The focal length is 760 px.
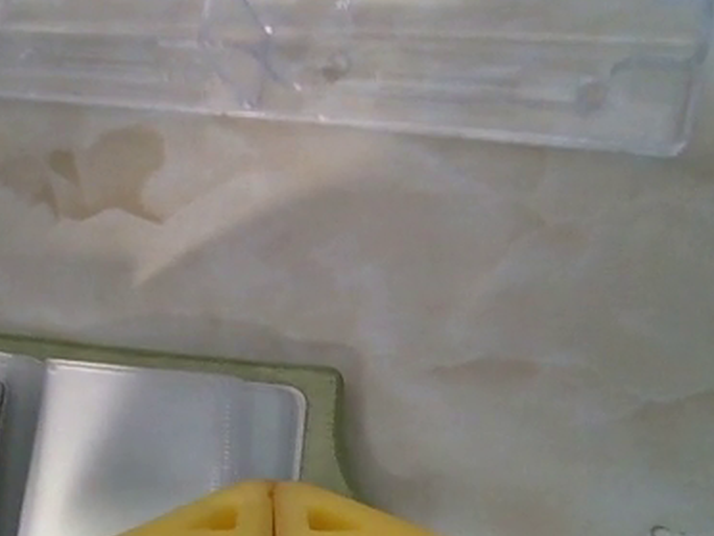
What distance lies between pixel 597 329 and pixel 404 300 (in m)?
0.040

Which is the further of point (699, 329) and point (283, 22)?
point (283, 22)

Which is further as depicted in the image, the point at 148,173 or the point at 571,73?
the point at 148,173

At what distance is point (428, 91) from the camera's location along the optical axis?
176 millimetres

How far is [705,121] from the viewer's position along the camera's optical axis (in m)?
0.157

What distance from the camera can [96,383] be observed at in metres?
0.186

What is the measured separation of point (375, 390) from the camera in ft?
0.552

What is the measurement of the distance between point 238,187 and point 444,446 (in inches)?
3.10

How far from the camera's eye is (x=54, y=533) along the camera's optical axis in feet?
0.600

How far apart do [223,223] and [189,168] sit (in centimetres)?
1.9

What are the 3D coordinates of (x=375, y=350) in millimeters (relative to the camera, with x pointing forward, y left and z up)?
(170, -4, -18)

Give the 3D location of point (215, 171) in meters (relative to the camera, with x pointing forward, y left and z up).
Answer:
(0.191, 0.036, 0.025)

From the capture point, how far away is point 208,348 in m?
0.183

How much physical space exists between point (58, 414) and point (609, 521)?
0.427 feet

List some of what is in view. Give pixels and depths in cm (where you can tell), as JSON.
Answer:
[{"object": "card holder", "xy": [321, 412], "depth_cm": 16.7}, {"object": "clear tray", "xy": [419, 56]}, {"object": "silvery card", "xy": [160, 440], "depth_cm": 17.8}]

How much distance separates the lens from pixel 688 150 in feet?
0.515

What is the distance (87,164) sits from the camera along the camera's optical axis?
20.4 cm

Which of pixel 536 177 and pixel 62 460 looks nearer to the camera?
pixel 536 177
